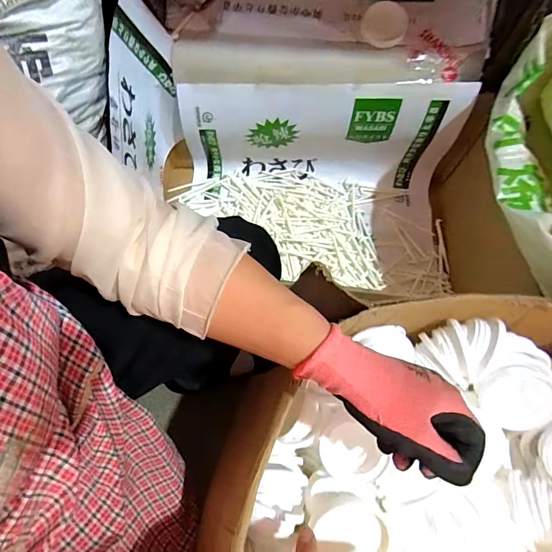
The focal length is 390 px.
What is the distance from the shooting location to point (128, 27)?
24.71 inches

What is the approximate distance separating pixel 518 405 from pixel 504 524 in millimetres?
123

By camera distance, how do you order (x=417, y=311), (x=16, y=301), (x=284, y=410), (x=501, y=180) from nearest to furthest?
(x=16, y=301), (x=284, y=410), (x=417, y=311), (x=501, y=180)

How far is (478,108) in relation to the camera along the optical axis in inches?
34.16

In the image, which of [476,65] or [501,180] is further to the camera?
[476,65]

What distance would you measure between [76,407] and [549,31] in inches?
36.44

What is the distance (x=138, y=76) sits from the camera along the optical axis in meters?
0.710

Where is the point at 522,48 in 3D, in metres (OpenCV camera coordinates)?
(0.422, -0.392, 0.757)

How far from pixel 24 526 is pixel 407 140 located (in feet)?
2.996

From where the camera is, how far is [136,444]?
45.3cm

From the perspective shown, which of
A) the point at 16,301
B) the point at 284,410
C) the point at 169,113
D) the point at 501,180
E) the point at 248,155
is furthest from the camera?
the point at 248,155

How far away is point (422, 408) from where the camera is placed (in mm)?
284

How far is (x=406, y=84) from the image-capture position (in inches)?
31.07

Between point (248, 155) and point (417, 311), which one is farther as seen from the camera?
point (248, 155)

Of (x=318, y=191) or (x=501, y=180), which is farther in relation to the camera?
(x=318, y=191)

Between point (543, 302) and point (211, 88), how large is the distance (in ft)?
2.098

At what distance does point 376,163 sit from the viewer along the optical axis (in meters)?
0.945

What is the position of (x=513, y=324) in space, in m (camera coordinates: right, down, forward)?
(0.281, 0.060, 0.501)

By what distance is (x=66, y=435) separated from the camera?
1.082 ft

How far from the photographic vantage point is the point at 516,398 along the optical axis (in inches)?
17.78

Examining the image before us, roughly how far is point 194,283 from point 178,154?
712mm

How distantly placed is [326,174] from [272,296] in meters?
0.728

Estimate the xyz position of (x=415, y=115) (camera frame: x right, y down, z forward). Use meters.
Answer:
(0.270, -0.315, 0.830)
